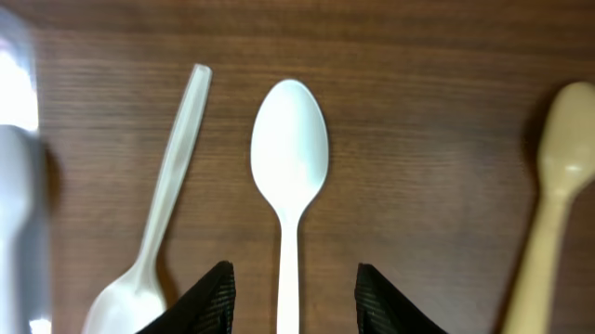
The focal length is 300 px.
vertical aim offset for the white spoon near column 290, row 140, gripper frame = up 2.3 cm
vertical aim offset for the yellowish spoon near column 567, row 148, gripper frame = up 1.8 cm
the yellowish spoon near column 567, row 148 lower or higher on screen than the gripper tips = higher
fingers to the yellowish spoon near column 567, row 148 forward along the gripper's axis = 6.5 cm
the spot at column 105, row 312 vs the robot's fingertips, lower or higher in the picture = lower
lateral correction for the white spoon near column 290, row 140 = left 0.2 cm
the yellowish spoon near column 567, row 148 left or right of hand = right
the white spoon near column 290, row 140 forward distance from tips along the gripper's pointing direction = 6.2 cm
